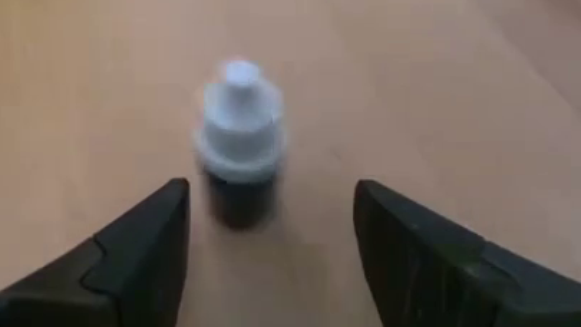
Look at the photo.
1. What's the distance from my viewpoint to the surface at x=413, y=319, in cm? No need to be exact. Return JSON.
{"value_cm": 9}
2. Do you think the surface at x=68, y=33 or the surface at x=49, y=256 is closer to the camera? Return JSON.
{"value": "surface at x=49, y=256"}
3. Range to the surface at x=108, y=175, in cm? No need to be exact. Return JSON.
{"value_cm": 12}
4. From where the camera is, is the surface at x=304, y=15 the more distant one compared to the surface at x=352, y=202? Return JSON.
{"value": true}
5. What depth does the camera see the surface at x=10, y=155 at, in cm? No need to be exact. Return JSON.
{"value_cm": 12}
